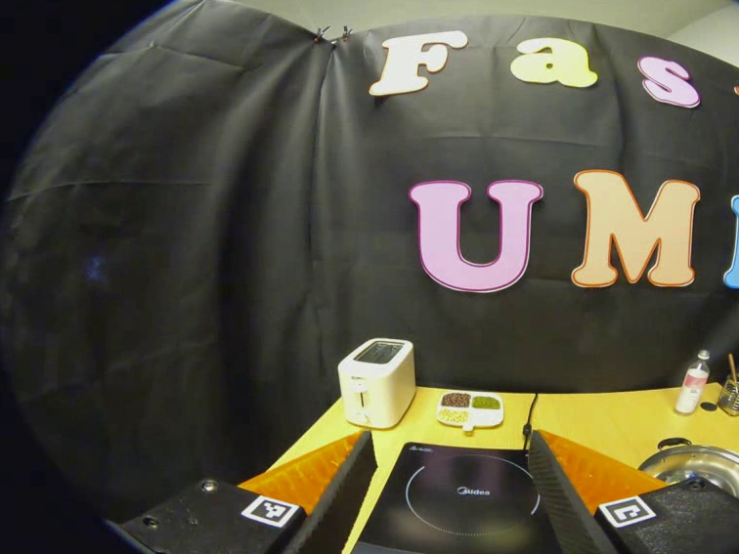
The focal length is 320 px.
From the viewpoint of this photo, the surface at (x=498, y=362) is 27.0 inches away.
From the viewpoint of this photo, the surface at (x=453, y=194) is 27.2 inches away.
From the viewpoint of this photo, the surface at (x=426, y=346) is 30.0 inches away.
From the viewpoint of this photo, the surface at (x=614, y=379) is 21.8 inches away.
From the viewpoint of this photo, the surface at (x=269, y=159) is 29.9 inches away.
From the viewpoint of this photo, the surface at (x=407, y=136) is 28.8 inches away.
